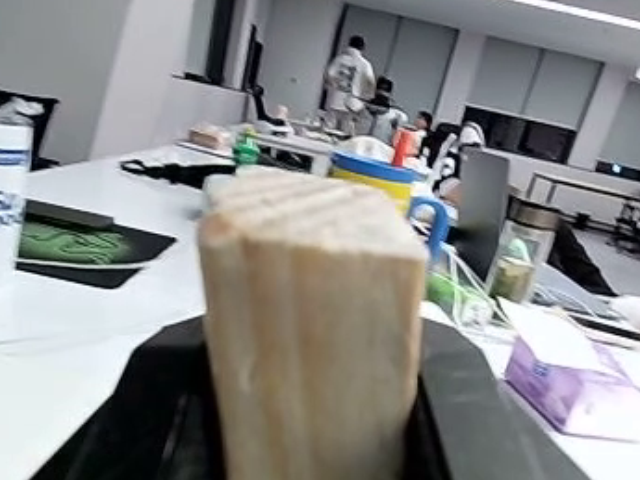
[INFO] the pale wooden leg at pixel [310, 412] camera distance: 6.5 cm
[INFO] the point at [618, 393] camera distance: 53.8 cm
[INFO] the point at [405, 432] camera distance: 6.6 cm
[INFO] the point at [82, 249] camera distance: 73.4 cm
